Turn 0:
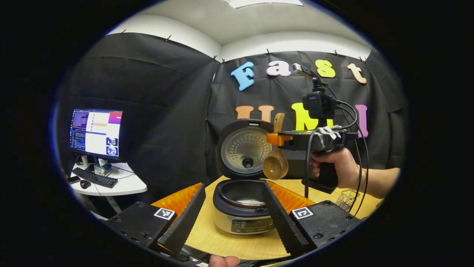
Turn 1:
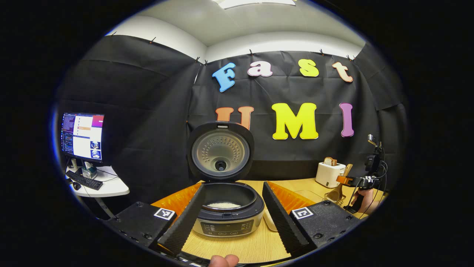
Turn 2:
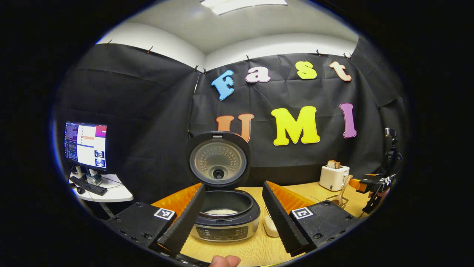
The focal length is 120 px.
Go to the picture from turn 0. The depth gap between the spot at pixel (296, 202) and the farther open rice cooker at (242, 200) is 11.7 inches.
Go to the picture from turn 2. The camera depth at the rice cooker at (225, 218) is 8.1 inches.
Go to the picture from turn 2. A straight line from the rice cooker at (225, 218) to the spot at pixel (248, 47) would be 75.0 inches long.
